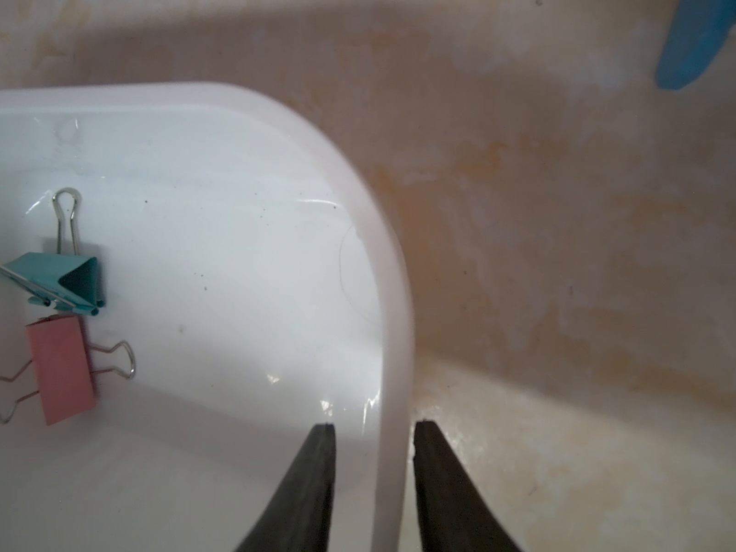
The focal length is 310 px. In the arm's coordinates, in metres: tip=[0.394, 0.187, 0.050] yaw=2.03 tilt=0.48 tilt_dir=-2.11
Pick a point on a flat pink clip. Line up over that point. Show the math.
Flat pink clip: pixel (61, 370)
Where the gripper would land: (394, 392)
Offset right in the picture ≈ -0.186 m
Offset up in the picture ≈ -0.005 m (measured in the arm's xy plane; from this camera angle, the point appears above the landing spot)
Picture right, in the arm's axes = (cos(yaw), sin(yaw)) = (cos(2.03), sin(2.03)) = (-0.443, 0.896)
Picture up, in the arm's axes = (-sin(yaw), cos(yaw)) = (-0.896, -0.443)
Move = offset right · picture right + offset up · picture up = -0.186 · (-0.443, 0.896) + (-0.005) · (-0.896, -0.443) = (0.087, -0.164) m
Goal = tip + move = (0.394, 0.187) + (0.087, -0.164) = (0.481, 0.023) m
Length of the move = √(0.087² + (-0.164)²) = 0.186 m
Already lined up (within 0.02 m)? 0.186 ≥ 0.02, so no
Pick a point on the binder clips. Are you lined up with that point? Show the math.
Binder clips: pixel (65, 282)
Where the gripper would land: (394, 392)
Offset right in the picture ≈ -0.172 m
Offset up in the picture ≈ 0.042 m
Picture right, in the arm's axes = (cos(yaw), sin(yaw)) = (cos(2.03), sin(2.03)) = (-0.443, 0.896)
Picture up, in the arm's axes = (-sin(yaw), cos(yaw)) = (-0.896, -0.443)
Move = offset right · picture right + offset up · picture up = -0.172 · (-0.443, 0.896) + 0.042 · (-0.896, -0.443) = (0.039, -0.173) m
Goal = tip + move = (0.394, 0.187) + (0.039, -0.173) = (0.433, 0.014) m
Length of the move = √(0.039² + (-0.173)²) = 0.177 m
Lined up (within 0.02 m)? 0.177 ≥ 0.02, so no
